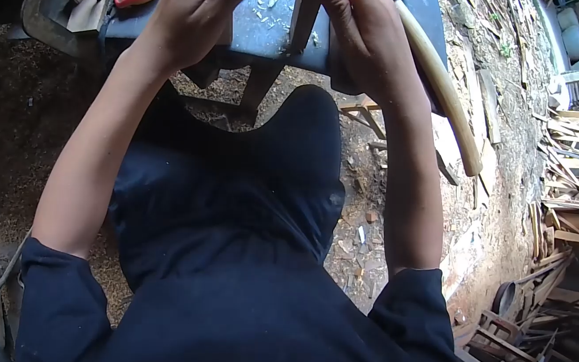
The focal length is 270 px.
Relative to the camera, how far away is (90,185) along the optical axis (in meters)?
0.191

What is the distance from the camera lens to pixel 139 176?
37.1 cm

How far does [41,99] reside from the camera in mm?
647

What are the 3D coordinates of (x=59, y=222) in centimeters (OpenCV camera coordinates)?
(-20.1, 4.1, 17.6)

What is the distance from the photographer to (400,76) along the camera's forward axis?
198 millimetres

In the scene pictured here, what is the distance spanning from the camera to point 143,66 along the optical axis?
174 millimetres

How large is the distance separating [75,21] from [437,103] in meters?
0.471

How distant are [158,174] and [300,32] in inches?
11.52

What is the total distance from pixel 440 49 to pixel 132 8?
16.76 inches

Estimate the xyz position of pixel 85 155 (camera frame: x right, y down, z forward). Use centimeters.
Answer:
(-16.9, -2.0, 18.0)

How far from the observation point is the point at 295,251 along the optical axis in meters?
0.427

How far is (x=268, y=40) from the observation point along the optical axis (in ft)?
0.885

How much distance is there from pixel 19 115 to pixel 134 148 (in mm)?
790

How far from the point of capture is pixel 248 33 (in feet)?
0.863

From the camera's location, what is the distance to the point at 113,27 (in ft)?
0.731

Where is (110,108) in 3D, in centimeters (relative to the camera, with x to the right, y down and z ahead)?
(-14.3, -5.9, 18.0)
